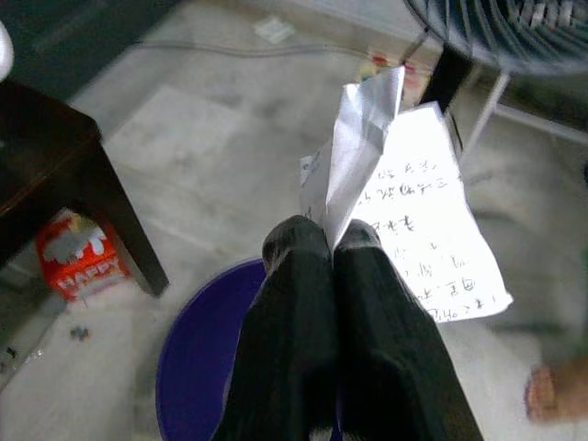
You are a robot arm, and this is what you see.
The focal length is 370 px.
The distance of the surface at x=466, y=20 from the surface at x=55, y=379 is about 78 cm.
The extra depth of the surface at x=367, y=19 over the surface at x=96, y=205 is 67 cm.
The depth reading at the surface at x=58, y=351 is 67 cm.
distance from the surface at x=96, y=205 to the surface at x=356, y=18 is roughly 100 cm
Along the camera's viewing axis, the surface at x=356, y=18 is 114 cm out.
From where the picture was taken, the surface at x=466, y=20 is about 28 cm away.
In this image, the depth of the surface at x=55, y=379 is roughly 64 cm.
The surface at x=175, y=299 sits 73 cm from the camera.
